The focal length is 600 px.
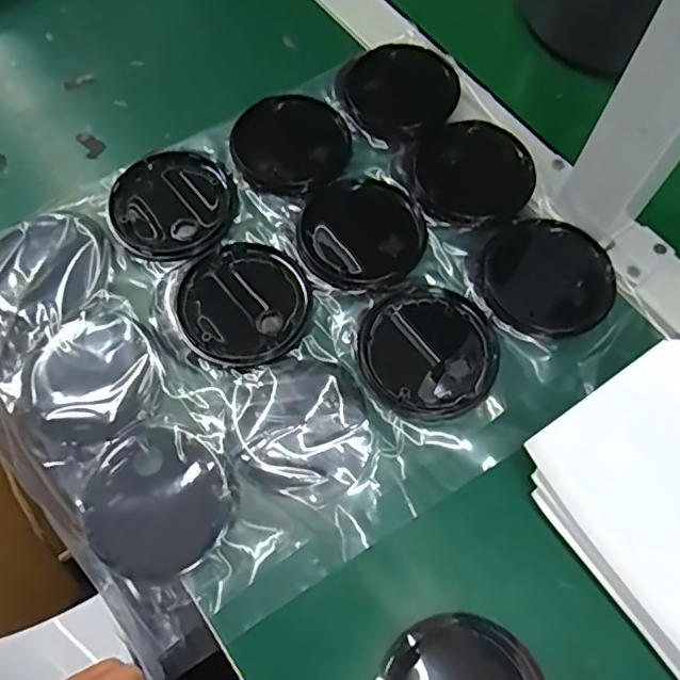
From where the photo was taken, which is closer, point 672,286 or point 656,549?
point 656,549

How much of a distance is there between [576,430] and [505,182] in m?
0.160

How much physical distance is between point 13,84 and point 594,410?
448mm

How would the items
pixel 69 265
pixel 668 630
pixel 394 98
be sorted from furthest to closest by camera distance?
pixel 394 98, pixel 69 265, pixel 668 630

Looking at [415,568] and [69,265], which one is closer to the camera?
[415,568]

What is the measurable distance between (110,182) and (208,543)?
0.768ft

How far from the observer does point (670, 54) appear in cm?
25.7

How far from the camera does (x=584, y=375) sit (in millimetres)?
331

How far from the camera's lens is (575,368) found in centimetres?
33.5

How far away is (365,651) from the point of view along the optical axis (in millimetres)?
285

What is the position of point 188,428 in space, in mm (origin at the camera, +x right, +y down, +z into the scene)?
(-81, 47, 317)

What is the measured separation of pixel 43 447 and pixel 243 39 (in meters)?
0.333

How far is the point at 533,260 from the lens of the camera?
1.178ft

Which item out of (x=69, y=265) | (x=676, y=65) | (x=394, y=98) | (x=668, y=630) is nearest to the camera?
(x=676, y=65)

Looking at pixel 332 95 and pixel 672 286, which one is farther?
pixel 332 95

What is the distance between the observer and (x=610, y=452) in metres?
0.316

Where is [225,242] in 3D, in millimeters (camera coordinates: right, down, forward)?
(-69, -59, 360)

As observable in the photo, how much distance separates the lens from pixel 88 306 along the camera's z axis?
347mm

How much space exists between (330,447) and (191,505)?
0.077 m

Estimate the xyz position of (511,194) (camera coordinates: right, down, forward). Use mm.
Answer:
(107, -91, 373)

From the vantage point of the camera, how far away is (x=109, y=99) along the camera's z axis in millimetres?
422

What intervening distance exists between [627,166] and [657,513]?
0.596 feet

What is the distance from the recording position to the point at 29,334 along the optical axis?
35.1 cm
